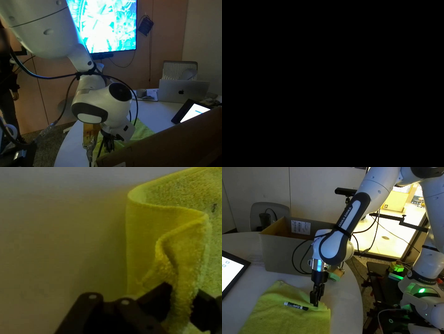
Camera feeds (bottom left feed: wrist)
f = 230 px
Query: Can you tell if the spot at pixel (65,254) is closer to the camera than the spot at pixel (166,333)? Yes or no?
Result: no
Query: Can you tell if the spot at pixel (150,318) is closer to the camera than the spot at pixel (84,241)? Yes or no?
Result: yes
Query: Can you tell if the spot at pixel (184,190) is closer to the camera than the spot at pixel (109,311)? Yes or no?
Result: no
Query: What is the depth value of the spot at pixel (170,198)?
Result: 203 millimeters
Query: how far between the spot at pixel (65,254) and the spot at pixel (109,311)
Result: 84 millimeters
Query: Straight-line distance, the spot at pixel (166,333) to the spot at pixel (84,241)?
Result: 121 millimeters
